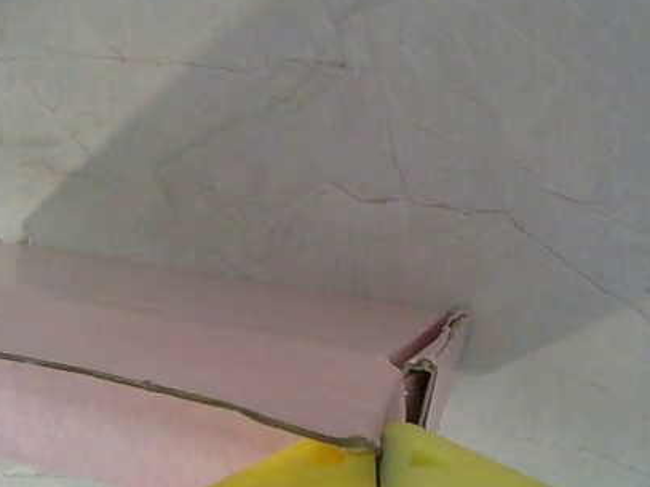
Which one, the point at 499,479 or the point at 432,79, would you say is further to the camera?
the point at 432,79

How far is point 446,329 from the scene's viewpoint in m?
0.221

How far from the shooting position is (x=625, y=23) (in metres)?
0.210

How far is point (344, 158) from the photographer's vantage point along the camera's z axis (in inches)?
9.47

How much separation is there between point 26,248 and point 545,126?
22.0 centimetres

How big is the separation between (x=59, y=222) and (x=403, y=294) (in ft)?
0.499

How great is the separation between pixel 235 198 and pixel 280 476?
0.610 feet

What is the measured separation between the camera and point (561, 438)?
222mm

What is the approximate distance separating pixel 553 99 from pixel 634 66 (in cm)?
3.0

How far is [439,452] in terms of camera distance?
81mm

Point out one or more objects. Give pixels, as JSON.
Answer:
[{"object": "pink paper box", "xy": [152, 355]}]

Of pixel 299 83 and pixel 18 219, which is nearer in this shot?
pixel 299 83

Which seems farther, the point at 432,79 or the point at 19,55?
the point at 19,55

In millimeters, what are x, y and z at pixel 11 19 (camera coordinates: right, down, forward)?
(-138, -99, 281)

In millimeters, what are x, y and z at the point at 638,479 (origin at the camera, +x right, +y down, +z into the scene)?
(110, 83, 215)

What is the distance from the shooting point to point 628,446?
0.707 feet

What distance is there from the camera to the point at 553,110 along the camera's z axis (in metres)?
0.218

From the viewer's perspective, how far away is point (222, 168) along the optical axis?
0.255 metres
